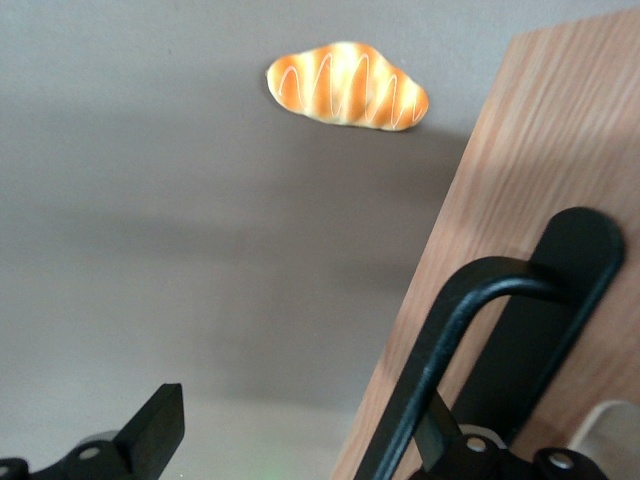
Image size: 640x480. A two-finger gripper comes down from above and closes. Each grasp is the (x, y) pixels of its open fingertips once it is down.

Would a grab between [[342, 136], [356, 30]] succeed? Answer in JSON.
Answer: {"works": true}

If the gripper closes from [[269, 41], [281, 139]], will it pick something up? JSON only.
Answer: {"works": false, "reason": "slips"}

